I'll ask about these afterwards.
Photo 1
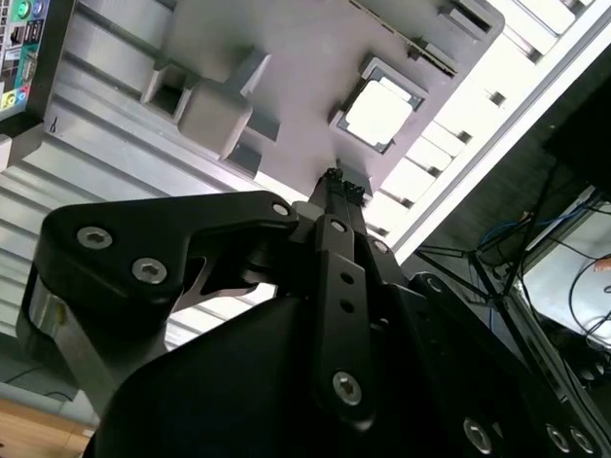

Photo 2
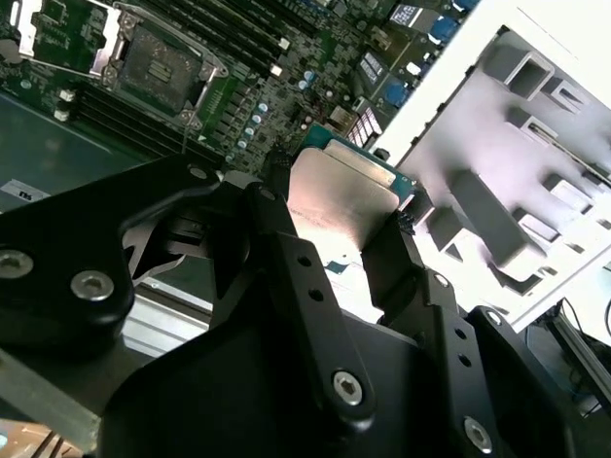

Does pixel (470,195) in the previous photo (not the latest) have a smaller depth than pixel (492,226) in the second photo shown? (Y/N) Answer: N
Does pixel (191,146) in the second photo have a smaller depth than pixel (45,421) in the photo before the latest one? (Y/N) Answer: Y
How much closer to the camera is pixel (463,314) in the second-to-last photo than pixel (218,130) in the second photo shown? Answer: 9.6 inches
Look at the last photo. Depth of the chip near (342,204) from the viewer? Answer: 5.7 inches
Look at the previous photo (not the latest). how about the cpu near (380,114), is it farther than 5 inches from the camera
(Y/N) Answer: Y
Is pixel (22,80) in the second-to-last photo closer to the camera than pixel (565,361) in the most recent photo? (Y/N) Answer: Y
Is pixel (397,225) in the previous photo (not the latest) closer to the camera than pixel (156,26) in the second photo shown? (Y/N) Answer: N
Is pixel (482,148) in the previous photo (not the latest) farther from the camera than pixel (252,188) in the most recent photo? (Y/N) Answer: Y
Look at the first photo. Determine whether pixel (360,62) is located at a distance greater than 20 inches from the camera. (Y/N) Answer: N
